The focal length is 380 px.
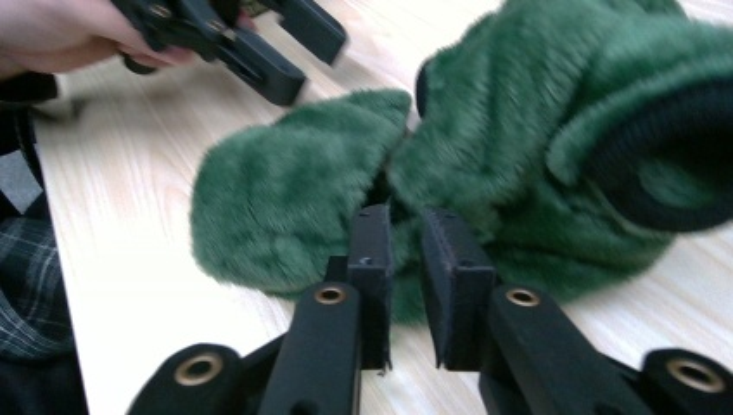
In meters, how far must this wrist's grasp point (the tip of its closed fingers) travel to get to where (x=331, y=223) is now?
0.038

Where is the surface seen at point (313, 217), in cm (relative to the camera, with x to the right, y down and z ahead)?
(-2.0, 0.3, 14.7)

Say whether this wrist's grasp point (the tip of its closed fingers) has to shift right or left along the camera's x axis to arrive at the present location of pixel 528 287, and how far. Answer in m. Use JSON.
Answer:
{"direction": "right", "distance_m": 0.023}

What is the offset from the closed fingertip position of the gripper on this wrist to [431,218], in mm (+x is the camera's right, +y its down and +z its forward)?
(9, -6, -12)

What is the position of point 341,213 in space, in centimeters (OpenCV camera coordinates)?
(-0.9, 0.2, 14.5)

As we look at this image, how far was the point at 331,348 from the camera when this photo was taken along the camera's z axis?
58 millimetres

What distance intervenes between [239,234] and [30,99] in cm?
23.6

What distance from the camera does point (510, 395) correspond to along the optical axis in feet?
0.226

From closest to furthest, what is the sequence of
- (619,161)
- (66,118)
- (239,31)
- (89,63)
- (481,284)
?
(481,284), (619,161), (239,31), (89,63), (66,118)

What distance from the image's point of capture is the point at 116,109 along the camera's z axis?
284 mm

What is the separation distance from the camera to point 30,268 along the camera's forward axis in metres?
0.275

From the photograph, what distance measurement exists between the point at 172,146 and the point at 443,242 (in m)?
0.226

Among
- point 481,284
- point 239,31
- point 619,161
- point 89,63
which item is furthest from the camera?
point 89,63

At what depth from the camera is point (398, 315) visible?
0.524ft

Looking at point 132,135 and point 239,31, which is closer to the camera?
point 239,31

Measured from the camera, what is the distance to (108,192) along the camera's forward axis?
0.236 meters

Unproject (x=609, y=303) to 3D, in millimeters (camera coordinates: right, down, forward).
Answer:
(101, 39, 154)

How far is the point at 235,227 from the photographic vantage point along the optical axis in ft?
0.504

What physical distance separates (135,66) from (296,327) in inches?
10.86

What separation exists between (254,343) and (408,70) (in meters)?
0.196

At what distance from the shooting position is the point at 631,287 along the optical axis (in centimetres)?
15.6

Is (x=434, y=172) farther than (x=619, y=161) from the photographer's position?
Yes

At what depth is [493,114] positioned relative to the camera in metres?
0.133

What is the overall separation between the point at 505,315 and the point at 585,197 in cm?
8.5

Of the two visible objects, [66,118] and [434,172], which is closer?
[434,172]

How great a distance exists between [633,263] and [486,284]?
10.1 cm

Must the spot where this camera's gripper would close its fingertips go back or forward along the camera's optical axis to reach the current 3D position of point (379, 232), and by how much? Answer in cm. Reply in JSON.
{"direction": "back", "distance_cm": 2.2}
